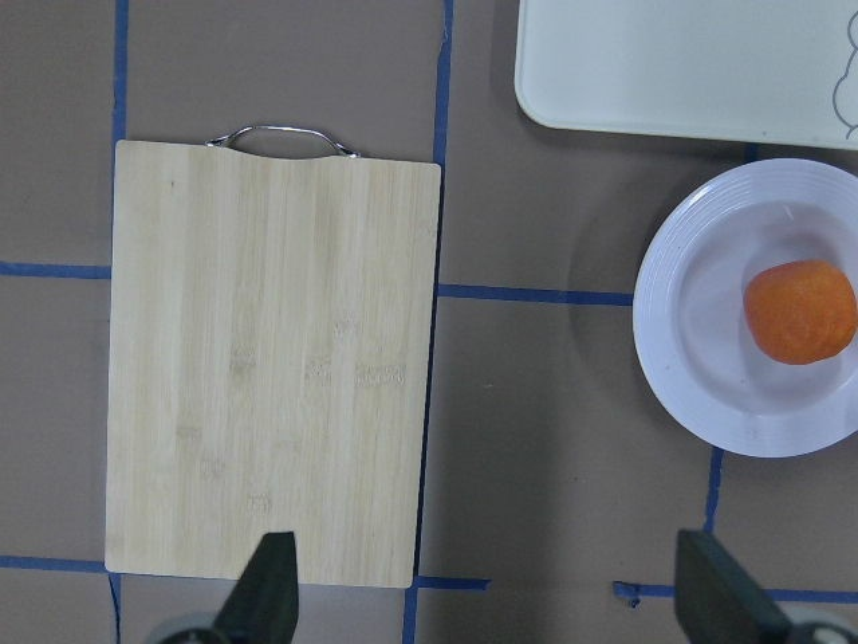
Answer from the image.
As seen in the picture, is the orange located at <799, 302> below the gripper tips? No.
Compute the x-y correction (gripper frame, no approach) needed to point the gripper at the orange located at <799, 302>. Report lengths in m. Aligning the claw with the orange located at <799, 302> in the end effector's frame takes 0.238 m to the right and 0.044 m up.
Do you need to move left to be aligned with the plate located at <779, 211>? no
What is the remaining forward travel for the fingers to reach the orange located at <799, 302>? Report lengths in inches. The orange located at <799, 302>: 10.5 in.
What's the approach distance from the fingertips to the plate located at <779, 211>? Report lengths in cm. 31.4 cm in the pointing direction.
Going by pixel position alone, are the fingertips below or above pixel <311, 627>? The fingertips appear above pixel <311, 627> in the picture.
